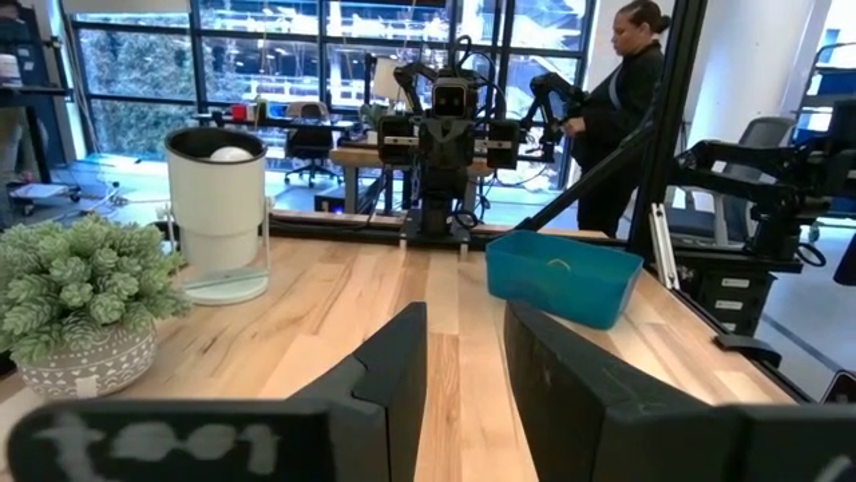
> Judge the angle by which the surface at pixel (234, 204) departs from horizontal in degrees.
75
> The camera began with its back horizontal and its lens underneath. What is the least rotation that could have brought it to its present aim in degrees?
71
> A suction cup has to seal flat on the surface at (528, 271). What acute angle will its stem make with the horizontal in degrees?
0
